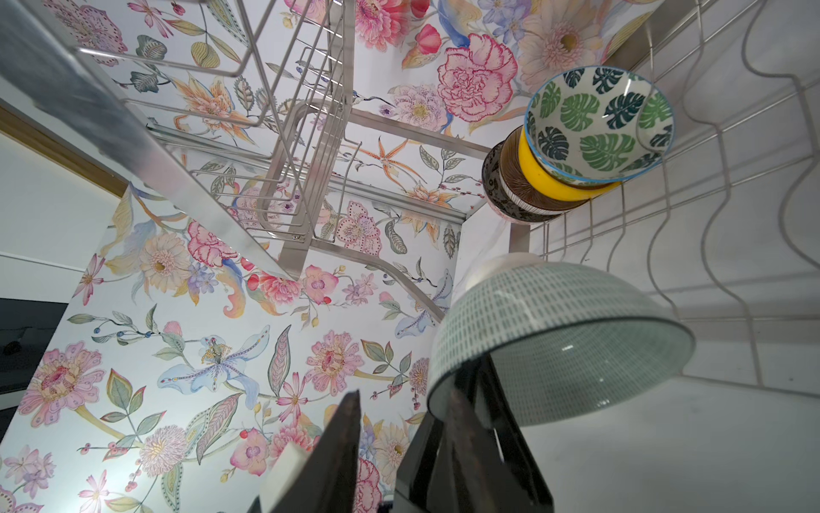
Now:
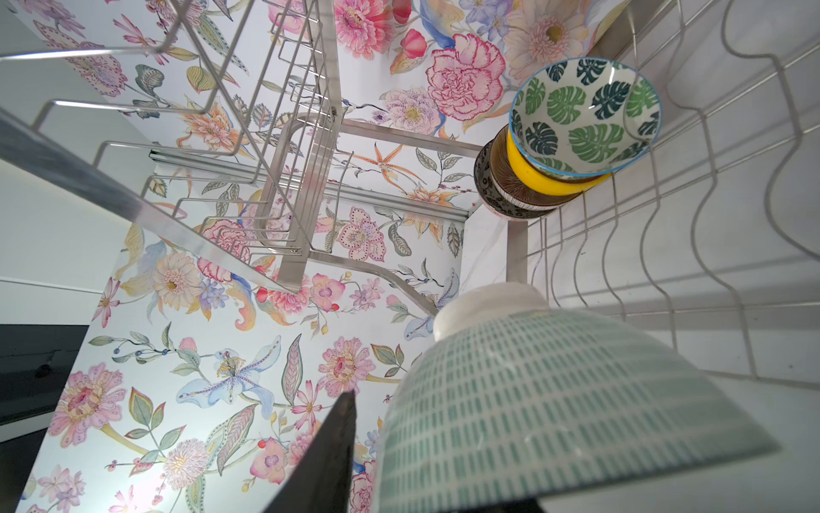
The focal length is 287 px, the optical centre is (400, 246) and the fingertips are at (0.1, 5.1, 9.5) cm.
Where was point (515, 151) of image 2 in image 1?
[528, 152]
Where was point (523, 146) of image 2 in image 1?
[536, 148]
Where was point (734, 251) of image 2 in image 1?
[745, 264]
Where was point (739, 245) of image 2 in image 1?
[751, 258]
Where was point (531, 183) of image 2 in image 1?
[540, 186]
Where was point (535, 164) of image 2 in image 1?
[548, 167]
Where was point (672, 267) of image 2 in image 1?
[680, 277]
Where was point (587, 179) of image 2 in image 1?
[598, 186]
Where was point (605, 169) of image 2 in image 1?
[617, 176]
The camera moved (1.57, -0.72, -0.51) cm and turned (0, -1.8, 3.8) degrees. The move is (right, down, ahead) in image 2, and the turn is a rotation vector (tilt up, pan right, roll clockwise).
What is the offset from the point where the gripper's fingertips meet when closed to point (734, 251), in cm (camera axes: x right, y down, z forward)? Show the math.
In image 1: (745, 264)
Lens distortion: small
With the camera's turn undone = (745, 264) rotated by (0, 1.8, -3.8) degrees = (768, 241)
Parallax in x = 768 − 734 = 34 px
Pixels from centre = 768 − 400 = 368 px
Depth = (focal length × move right − pixels from centre × move ahead) ÷ parallax = (287 × 1.57 − 368 × (-0.51)) ÷ 34 = (450.59 − (-187.68)) ÷ 34 = 638.27 ÷ 34 = 18.8 cm
Right of the camera = (x − centre x) × depth ÷ focal length = (734 − 400) × 18.8 ÷ 287 = 21.9 cm
Down from the camera = (y − centre y) × depth ÷ focal length = (251 − 246) × 18.8 ÷ 287 = 0.3 cm
Offset = (right, down, depth) − fingertips = (21.9, 0.3, 18.8) − (0.1, 5.1, 9.5) = (21.8, -4.8, 9.3) cm
Between the fingers? no
